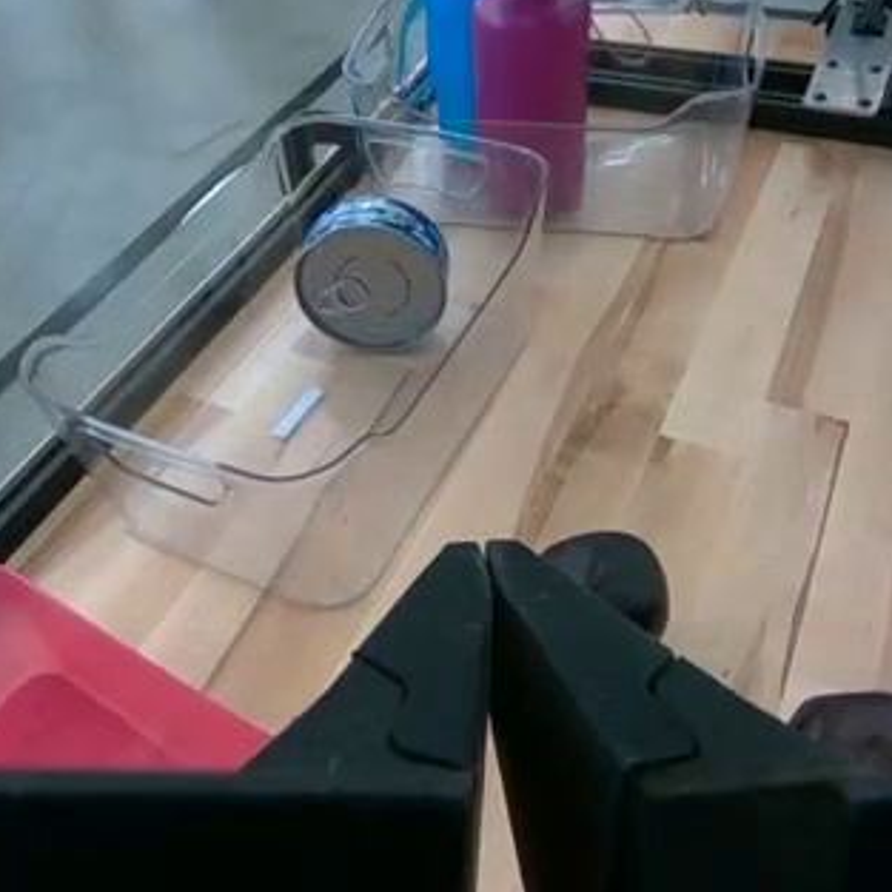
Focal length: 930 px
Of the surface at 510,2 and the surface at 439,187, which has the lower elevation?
The surface at 439,187.

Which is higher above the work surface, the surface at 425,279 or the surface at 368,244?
The surface at 368,244.

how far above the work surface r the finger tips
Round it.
Around 27 centimeters.

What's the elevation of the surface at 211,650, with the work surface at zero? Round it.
Around 0 centimeters.

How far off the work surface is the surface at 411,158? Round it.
Around 4 centimeters.

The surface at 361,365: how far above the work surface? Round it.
Around 0 centimeters.

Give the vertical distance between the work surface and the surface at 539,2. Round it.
Around 14 centimeters.

